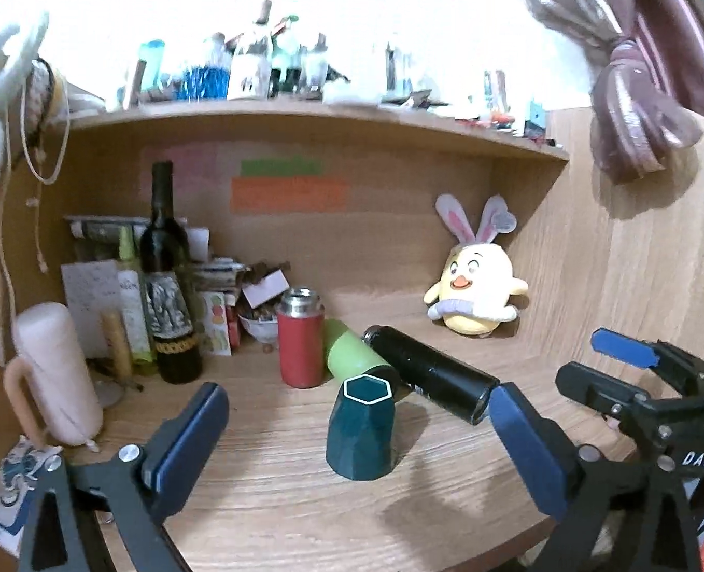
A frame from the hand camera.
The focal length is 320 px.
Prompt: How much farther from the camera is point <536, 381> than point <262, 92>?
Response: 10.8 cm

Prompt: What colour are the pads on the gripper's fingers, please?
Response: Blue

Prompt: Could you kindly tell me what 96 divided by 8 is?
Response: 96 divided by 8 is 12.

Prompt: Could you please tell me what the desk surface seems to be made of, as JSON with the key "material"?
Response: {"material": "wood"}

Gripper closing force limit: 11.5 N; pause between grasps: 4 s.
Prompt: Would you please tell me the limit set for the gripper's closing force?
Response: 11.5 N

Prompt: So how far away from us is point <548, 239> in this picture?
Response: 48.8 cm

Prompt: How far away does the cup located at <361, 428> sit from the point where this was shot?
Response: 25.4 cm

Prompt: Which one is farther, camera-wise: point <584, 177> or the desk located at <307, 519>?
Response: Point <584, 177>

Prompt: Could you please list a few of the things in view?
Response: Bottles, cups, a plush toy, a shelf

